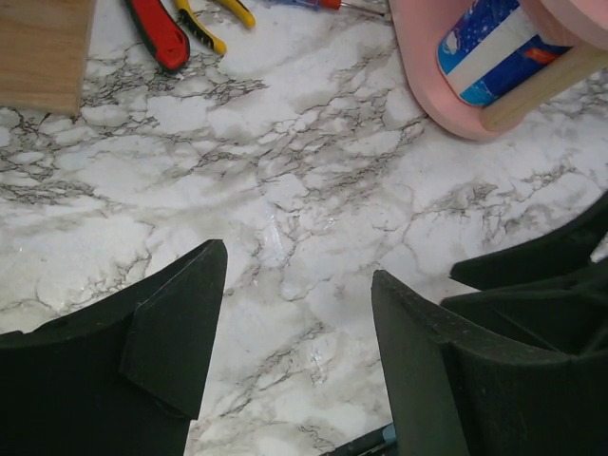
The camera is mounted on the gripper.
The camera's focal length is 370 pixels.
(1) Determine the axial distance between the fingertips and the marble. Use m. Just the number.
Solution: 0.243
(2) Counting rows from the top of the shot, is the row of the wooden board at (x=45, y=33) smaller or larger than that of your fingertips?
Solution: smaller
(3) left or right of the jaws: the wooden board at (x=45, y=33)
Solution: left
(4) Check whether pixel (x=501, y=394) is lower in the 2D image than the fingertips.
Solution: yes
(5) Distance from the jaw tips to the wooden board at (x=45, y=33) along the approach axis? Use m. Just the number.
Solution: 0.279
